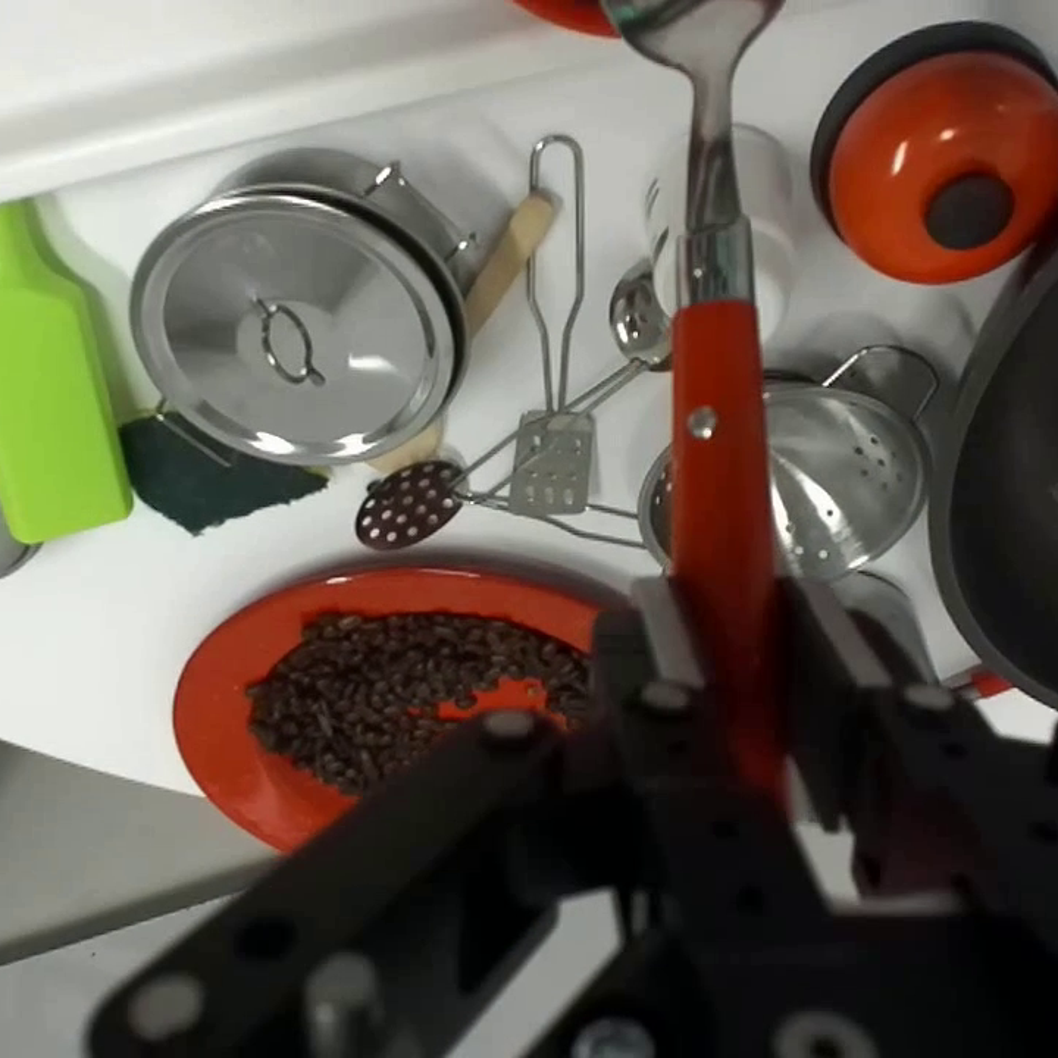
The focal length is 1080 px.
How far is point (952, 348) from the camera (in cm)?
37.5
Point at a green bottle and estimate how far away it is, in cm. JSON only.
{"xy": [36, 384], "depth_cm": 36.3}
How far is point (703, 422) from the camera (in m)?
0.170
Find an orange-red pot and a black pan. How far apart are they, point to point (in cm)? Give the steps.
Orange-red pot: pixel (947, 165), depth ≈ 29.0 cm
Black pan: pixel (1057, 485), depth ≈ 37.3 cm
Gap in the image plane ≈ 10.9 cm
Depth gap = 37.3 − 29.0 = 8.3 cm
Total distance = √(gap in the image plane² + depth gap²) = √(10.9² + 8.3²) = 13.7 cm
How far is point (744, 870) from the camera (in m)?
0.092
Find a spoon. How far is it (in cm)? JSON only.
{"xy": [723, 443], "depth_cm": 16.8}
